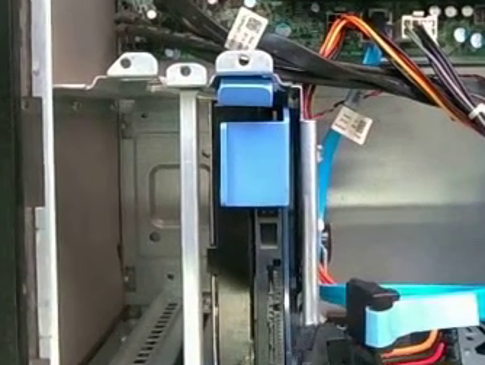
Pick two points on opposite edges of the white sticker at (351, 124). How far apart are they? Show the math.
Actual size ≈ 1.8 cm
Edge pixels: (336, 116), (368, 133)
Size in pixels = √((368 - 336)² + (133 - 116)²) = 36 px
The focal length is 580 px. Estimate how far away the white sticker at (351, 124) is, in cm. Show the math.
Distance = focal length · actual size / size in pixels = 580 · 1.8 / 36 = 29.0 cm
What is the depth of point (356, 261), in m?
0.338
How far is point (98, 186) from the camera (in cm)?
28.4
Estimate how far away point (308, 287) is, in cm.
19.0
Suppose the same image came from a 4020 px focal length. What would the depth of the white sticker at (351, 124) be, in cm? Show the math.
Distance = focal length · actual size / size in pixels = 4020 · 1.8 / 36 = 201.0 cm
